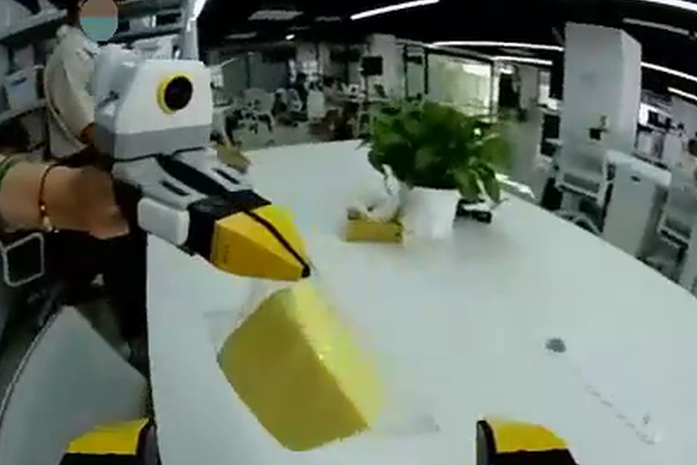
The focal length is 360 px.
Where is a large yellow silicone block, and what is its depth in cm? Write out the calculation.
Pixel: (291, 359)
Edge pixels: (254, 312), (350, 435)
Apparent size = sqrt((350 - 254)**2 + (435 - 312)**2) = 156 px
True size ~ 8.7 cm
Depth = focal length * true size / apparent size = 360 * 8.7 / 156 = 20.1 cm
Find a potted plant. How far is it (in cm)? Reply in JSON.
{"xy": [446, 154], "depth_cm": 71.8}
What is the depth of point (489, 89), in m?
4.893
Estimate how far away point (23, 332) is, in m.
1.563
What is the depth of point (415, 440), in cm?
38.0
